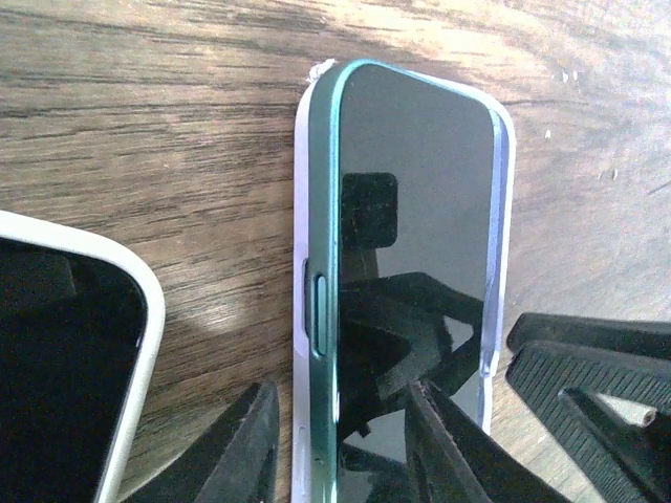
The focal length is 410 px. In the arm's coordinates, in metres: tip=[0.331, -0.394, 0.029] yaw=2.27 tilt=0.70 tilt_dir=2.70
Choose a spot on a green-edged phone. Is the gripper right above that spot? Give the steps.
Green-edged phone: at (419, 189)
Going straight down, the gripper lands at: (342, 404)
Offset right in the picture ~ 0.024 m
Offset up in the picture ~ 0.049 m
Picture right, in the arm's axes = (cos(yaw), sin(yaw)) = (cos(2.27), sin(2.27)) = (-0.644, 0.765)
Picture up, in the arm's axes = (-sin(yaw), cos(yaw)) = (-0.765, -0.644)
Move = offset right * picture right + offset up * picture up = 0.024 * (-0.644, 0.765) + 0.049 * (-0.765, -0.644) = (-0.053, -0.013) m
New position = tip + move = (0.331, -0.394) + (-0.053, -0.013) = (0.278, -0.407) m
Length of the move = sqrt((-0.053)**2 + (-0.013)**2) = 0.055 m
Lined up (within 0.02 m)? 0.055 >= 0.02, so no
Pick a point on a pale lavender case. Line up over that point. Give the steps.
Pale lavender case: at (302, 210)
Going straight down, the gripper lands at: (342, 404)
Offset right in the picture ~ -0.003 m
Offset up in the picture ~ 0.044 m
Picture right, in the arm's axes = (cos(yaw), sin(yaw)) = (cos(2.27), sin(2.27)) = (-0.644, 0.765)
Picture up, in the arm's axes = (-sin(yaw), cos(yaw)) = (-0.765, -0.644)
Move = offset right * picture right + offset up * picture up = -0.003 * (-0.644, 0.765) + 0.044 * (-0.765, -0.644) = (-0.032, -0.031) m
New position = tip + move = (0.331, -0.394) + (-0.032, -0.031) = (0.299, -0.425) m
Length of the move = sqrt((-0.032)**2 + (-0.031)**2) = 0.045 m
Already lined up (within 0.02 m)? 0.045 >= 0.02, so no
